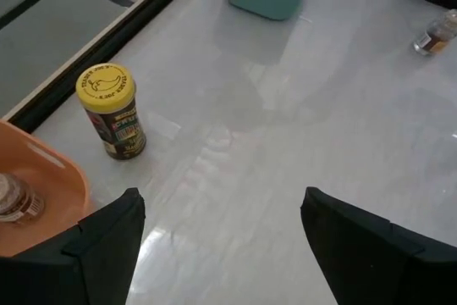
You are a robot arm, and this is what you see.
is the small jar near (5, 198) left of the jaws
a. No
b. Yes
b. Yes
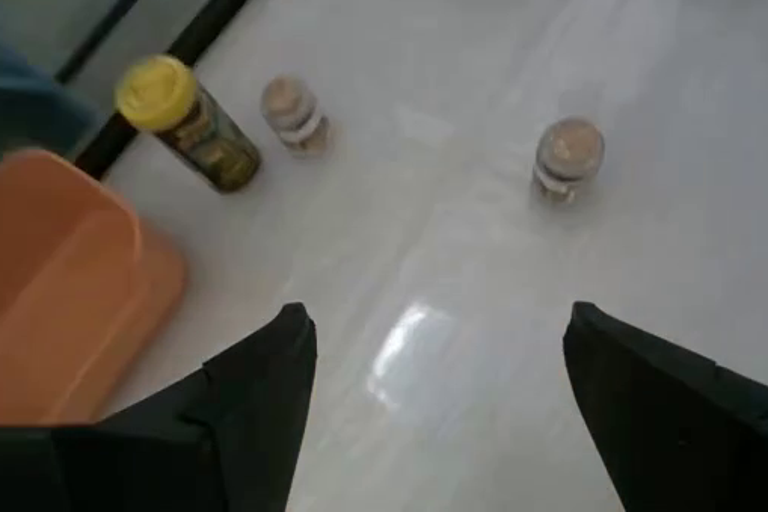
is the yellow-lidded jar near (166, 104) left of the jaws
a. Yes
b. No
a. Yes
